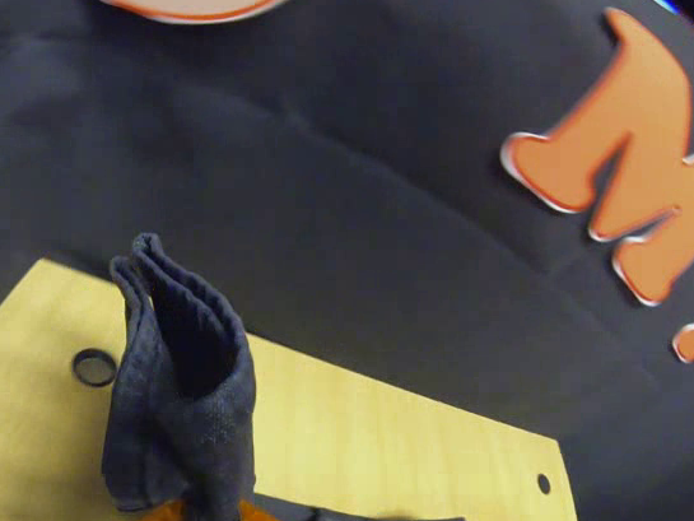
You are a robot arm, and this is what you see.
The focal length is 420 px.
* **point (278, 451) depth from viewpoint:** 44.0 centimeters.
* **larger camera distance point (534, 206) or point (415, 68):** Point (534, 206).
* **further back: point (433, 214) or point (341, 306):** Point (341, 306).
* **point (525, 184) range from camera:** 39.5 centimeters.
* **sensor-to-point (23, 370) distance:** 32.0 centimeters.
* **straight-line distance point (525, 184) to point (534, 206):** 3.5 centimeters.
